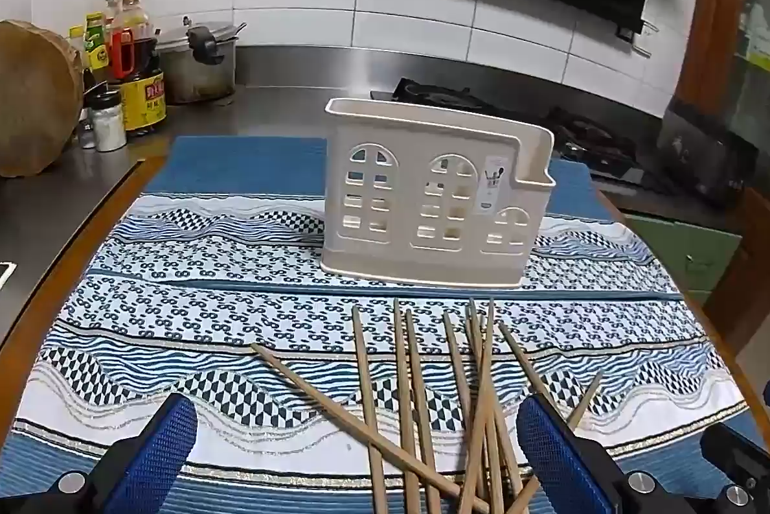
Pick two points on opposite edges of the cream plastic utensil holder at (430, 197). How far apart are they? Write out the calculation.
Actual span ≈ 15.9 cm
Edges: (429, 285), (443, 108)
Span in pixels = √((443 - 429)² + (285 - 108)²) = 178 px
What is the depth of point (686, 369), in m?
0.30
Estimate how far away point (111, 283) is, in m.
0.32
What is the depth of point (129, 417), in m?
0.23
